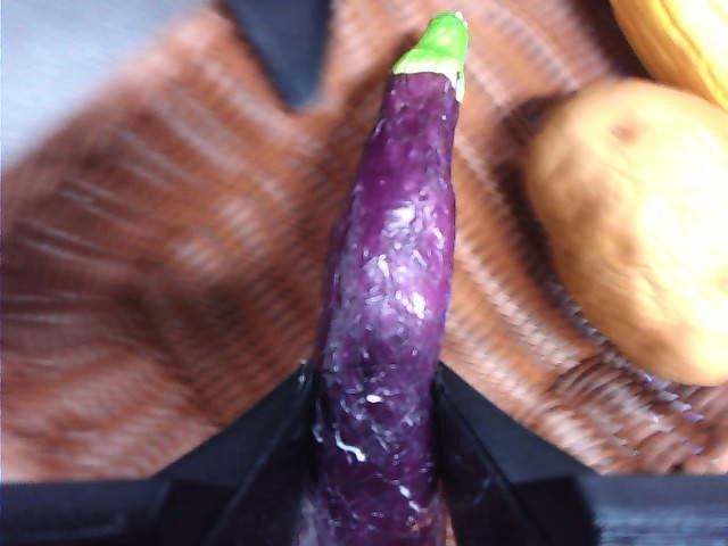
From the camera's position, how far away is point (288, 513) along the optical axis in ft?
0.25

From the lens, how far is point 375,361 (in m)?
0.11

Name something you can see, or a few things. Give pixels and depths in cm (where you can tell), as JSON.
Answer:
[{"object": "brown potato", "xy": [637, 228]}, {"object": "basket", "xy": [172, 286], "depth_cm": 17.6}, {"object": "dark-purple eggplant", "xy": [393, 262], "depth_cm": 11.4}, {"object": "yellow corn", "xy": [683, 39]}]

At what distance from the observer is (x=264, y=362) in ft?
0.58

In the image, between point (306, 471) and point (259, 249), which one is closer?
point (306, 471)

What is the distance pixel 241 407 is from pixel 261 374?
0.01 m

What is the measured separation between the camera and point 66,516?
0.05 m

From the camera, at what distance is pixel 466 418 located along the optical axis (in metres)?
0.10

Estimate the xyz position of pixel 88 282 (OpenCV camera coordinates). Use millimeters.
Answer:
(-93, 3, 169)

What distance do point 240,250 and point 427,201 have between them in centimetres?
8.0

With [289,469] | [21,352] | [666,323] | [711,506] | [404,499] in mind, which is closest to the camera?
[711,506]

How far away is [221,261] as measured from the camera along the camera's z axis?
175 mm

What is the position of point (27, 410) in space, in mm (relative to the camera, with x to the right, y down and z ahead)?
(-110, 43, 165)

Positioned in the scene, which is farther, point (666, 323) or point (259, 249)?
point (259, 249)

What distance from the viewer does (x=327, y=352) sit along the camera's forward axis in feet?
0.38

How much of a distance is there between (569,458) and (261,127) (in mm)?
138

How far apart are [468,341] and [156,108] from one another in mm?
129

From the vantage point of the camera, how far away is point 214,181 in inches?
6.78
